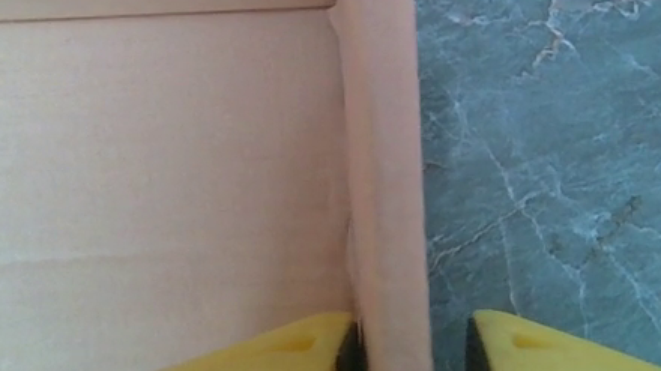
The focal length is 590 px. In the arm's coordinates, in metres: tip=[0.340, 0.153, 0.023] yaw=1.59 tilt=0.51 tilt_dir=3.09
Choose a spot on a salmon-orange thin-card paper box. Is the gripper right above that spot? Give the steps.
Salmon-orange thin-card paper box: pixel (173, 167)
Spot straight below the gripper: (414, 337)
Offset right in the image ≈ -0.040 m
Offset up in the image ≈ 0.027 m
Image right, in the arm's axes = (cos(yaw), sin(yaw)) = (cos(1.59), sin(1.59)) = (-0.019, 1.000)
Image up, in the arm's axes = (-sin(yaw), cos(yaw)) = (-1.000, -0.019)
Move = offset right × image right + offset up × image up = -0.040 × (-0.019, 1.000) + 0.027 × (-1.000, -0.019) = (-0.026, -0.041) m
New position = tip + move = (0.340, 0.153) + (-0.026, -0.041) = (0.314, 0.112) m
Length of the move = √((-0.026)² + (-0.041)²) = 0.049 m
Lined up (within 0.02 m)? 0.049 ≥ 0.02, so no
